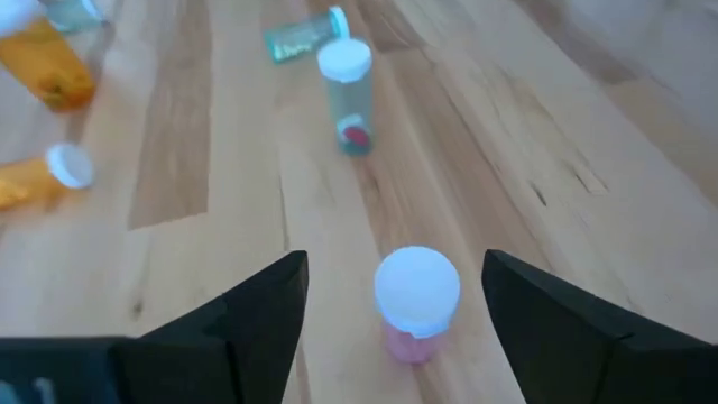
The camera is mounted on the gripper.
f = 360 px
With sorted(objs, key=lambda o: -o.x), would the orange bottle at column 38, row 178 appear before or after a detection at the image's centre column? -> after
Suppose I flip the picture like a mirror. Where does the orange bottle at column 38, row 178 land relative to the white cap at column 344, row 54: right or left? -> right
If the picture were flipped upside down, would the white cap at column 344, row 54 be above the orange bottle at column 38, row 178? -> no
